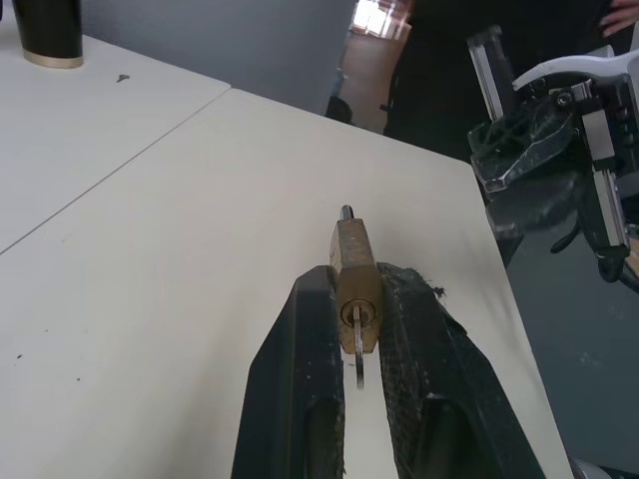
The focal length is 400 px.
- What's the camera's distance to the point at column 524, row 379?
- Close to 0.279 m.
- What's the camera's distance to the point at column 360, row 245?
- Close to 0.099 m.
- What's the camera's distance to the point at column 10, row 322?
- Close to 0.215 m.
- What's the camera's distance to the point at column 211, row 257?
- Close to 0.292 m.
- What's the camera's distance to the point at column 529, row 372?
- Close to 0.285 m.
- What's the camera's distance to the point at column 111, row 464?
- Close to 0.175 m.
- Please report the distance between the lens and the point at column 34, row 376.
- Maybe 0.196 m.
